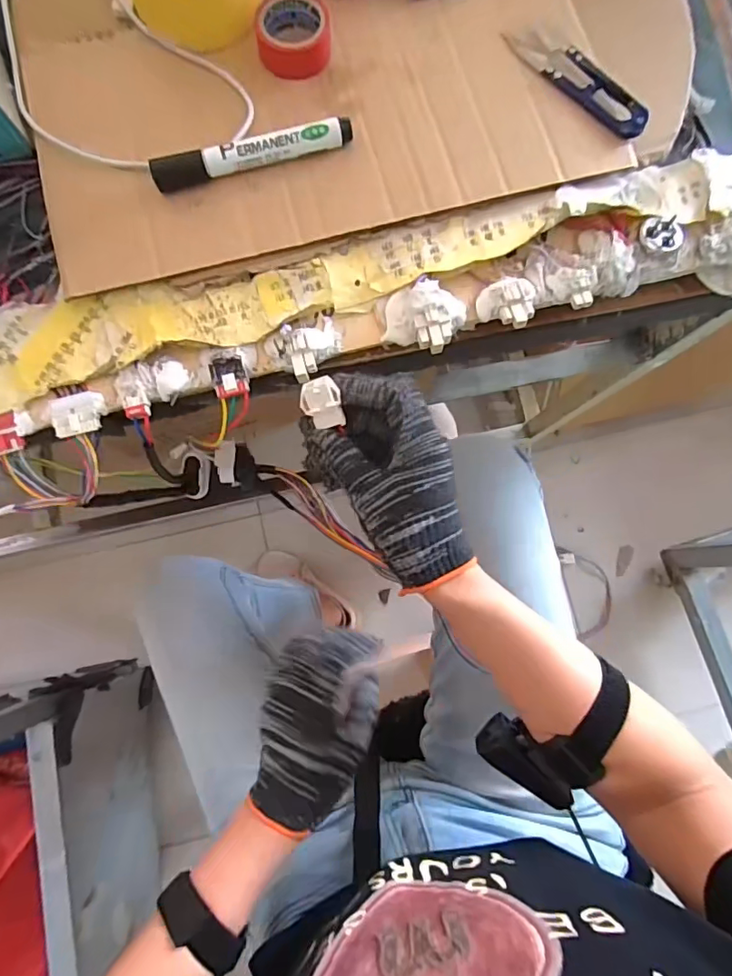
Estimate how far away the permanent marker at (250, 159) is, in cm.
32.9
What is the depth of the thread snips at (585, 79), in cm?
34.6
